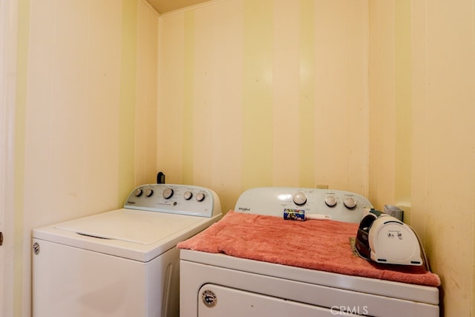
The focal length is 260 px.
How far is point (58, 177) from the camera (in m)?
0.970
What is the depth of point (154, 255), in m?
0.737
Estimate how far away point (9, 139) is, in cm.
83.4
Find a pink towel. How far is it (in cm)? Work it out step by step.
Location: (300, 246)
Opposite edges: (182, 242), (438, 278)
Span in pixels = sqrt((438 - 182)^2 + (278 - 242)^2) = 259 px
Real span ≈ 72.0 cm
Depth = focal length * real span / span in pixels = 260 * 72.0 / 259 = 72.3 cm
